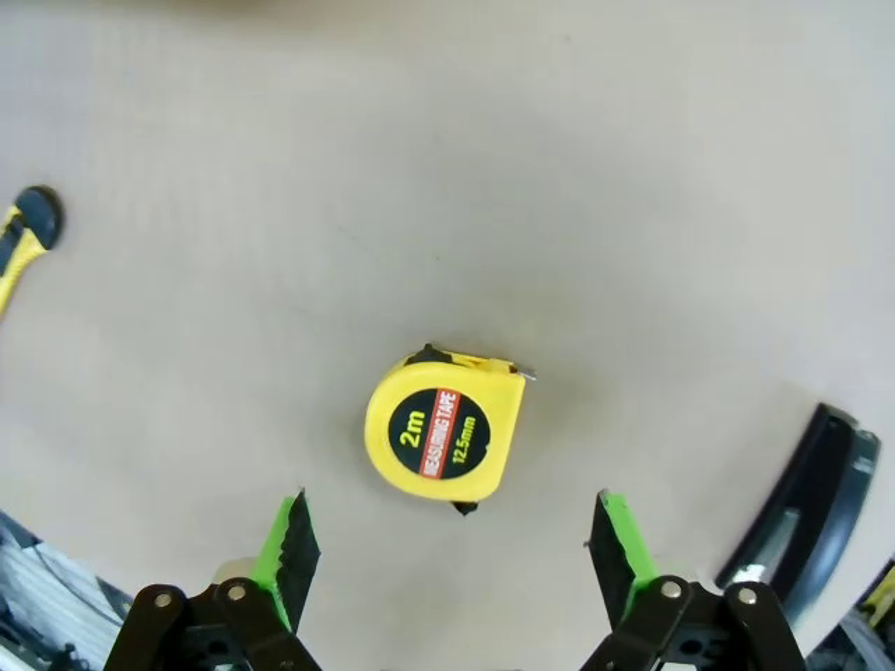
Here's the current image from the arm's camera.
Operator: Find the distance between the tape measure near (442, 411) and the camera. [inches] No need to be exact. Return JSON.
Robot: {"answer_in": 7}
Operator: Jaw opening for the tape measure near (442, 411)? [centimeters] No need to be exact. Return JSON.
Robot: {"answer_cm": 5}
